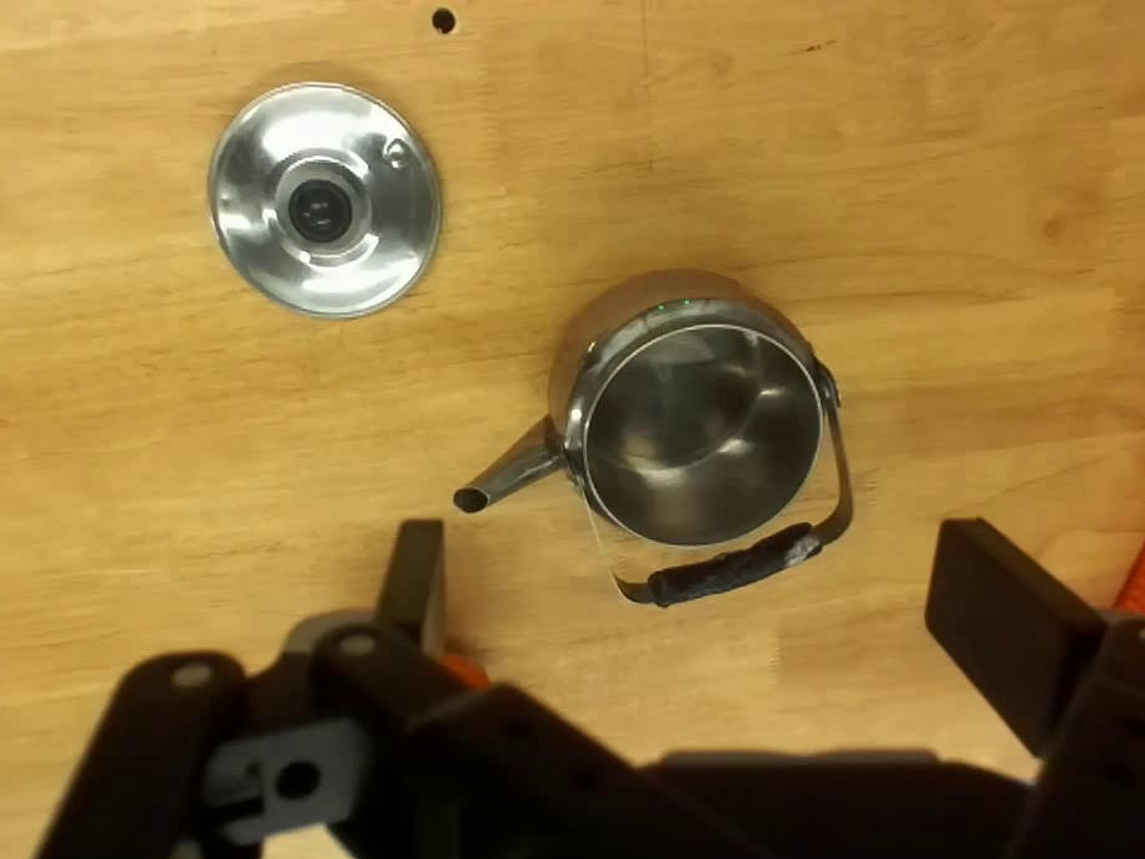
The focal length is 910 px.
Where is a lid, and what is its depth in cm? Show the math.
Position in the image: (321, 172)
Edge pixels: (325, 83), (325, 316)
Size in the image = 316 − 83 = 233 px
Physical size ≈ 9.3 cm
Distance from the camera = focal length × physical size ÷ size in the image = 910 × 9.3 ÷ 233 = 36.3 cm
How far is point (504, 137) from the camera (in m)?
0.382
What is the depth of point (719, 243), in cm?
40.6
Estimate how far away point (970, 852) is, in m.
0.083
